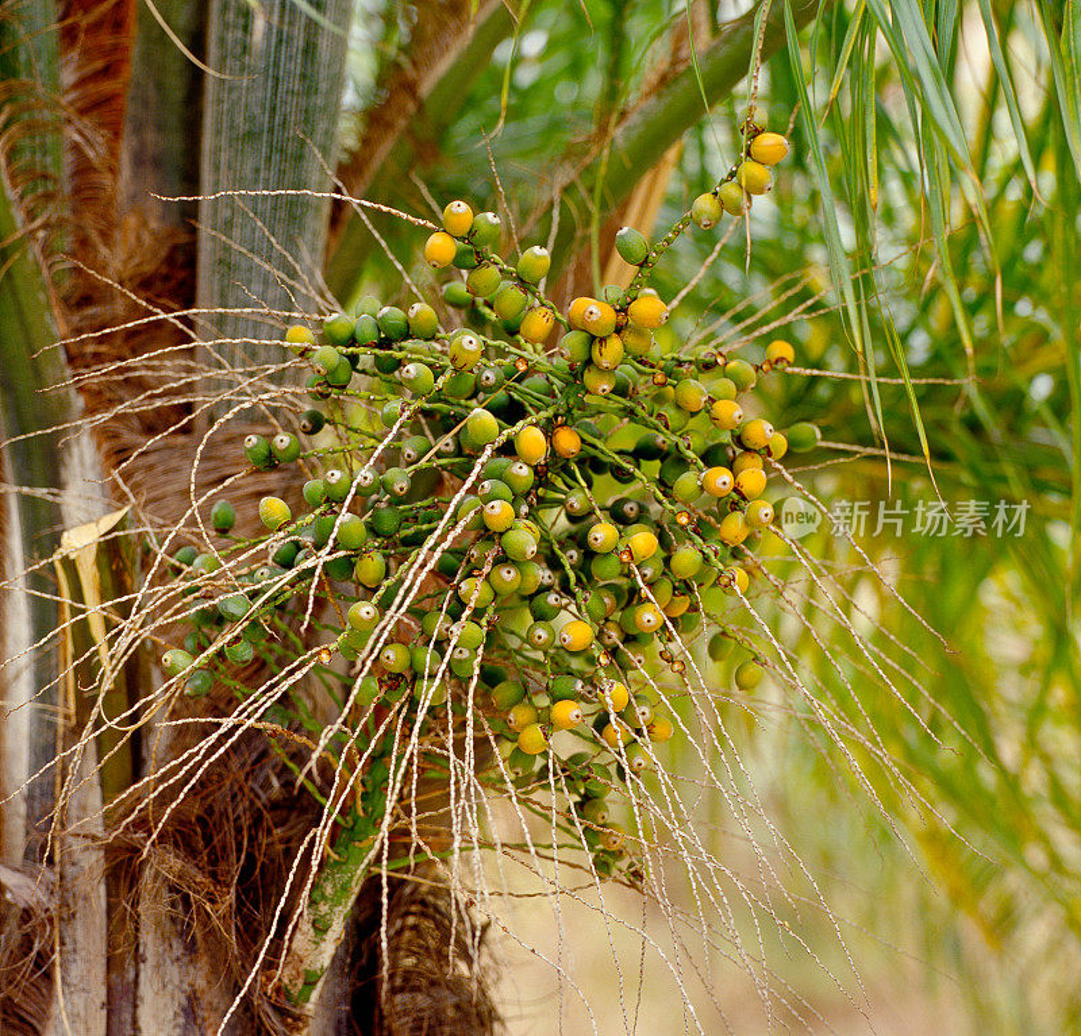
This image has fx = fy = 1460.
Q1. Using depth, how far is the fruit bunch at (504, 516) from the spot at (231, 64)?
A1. 464 millimeters

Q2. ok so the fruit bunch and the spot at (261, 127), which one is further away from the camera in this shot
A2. the spot at (261, 127)

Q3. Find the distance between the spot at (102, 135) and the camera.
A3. 1138 millimeters

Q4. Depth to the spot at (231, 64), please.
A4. 1070 millimeters

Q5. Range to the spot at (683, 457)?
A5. 899 millimeters

